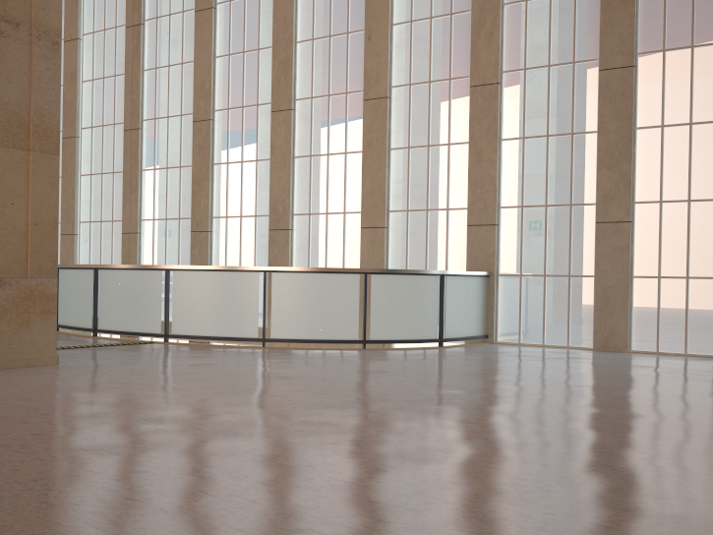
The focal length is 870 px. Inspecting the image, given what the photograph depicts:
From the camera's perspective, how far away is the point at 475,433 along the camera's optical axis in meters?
8.80

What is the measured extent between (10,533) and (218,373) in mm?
8698

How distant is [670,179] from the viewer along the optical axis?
63.6ft

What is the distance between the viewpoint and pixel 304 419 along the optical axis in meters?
9.43

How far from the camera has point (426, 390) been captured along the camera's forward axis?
39.7 ft

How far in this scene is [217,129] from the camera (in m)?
27.3

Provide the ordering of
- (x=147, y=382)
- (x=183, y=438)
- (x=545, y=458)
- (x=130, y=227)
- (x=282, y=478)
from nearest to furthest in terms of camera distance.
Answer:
(x=282, y=478), (x=545, y=458), (x=183, y=438), (x=147, y=382), (x=130, y=227)

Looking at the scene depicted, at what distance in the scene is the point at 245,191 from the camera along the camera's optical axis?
26.6m

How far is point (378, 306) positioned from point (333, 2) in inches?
402

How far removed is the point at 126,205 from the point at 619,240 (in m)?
16.9

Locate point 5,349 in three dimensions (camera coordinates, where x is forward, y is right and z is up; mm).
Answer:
(13769, -5601, -1311)

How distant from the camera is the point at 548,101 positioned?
21.0 m

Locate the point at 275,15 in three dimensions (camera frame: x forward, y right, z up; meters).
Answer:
(25.83, -2.39, 7.45)

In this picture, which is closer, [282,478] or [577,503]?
[577,503]

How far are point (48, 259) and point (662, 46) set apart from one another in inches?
544

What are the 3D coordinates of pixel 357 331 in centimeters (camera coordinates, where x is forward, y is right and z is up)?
(1890, 2, -140)

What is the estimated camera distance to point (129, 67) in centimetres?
2952

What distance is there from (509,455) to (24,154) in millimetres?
9926

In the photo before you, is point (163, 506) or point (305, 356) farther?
point (305, 356)

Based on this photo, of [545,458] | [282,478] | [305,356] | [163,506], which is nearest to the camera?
[163,506]

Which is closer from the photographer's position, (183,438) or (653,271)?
(183,438)

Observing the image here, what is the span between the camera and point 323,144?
2491cm

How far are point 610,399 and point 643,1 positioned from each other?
11712 millimetres
